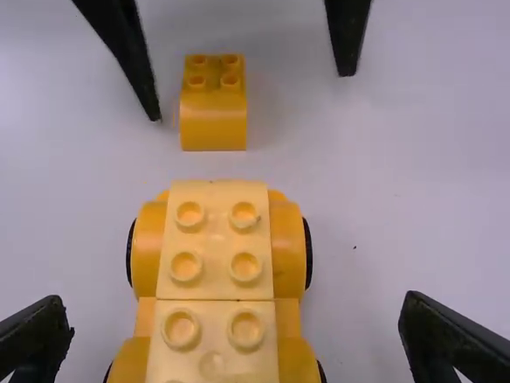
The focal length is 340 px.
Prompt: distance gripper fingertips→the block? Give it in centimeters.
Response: The gap from the gripper tips to the block is around 9.2 cm.

